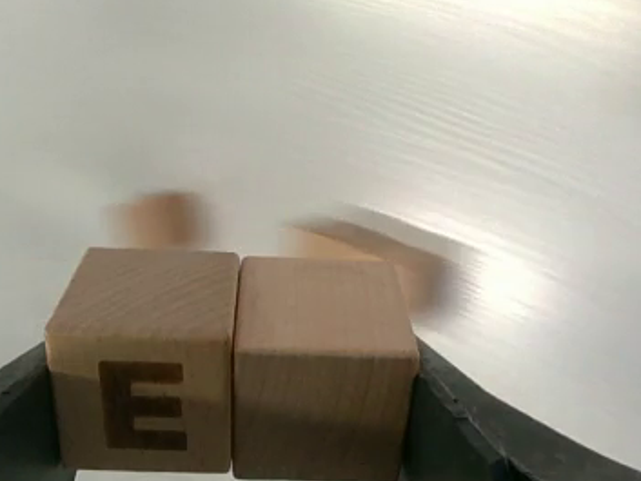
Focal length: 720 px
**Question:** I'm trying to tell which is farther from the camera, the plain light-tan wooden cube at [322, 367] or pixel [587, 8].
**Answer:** Pixel [587, 8]

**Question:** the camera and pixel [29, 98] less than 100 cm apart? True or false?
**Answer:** True

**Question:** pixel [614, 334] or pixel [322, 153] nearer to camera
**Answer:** Pixel [614, 334]

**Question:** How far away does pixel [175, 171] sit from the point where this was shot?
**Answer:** 38.5 cm

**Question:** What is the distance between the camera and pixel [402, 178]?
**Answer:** 31.4 cm

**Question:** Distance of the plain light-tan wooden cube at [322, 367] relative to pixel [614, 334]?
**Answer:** 19.6 cm

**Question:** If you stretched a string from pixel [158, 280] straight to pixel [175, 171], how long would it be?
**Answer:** 26.8 cm

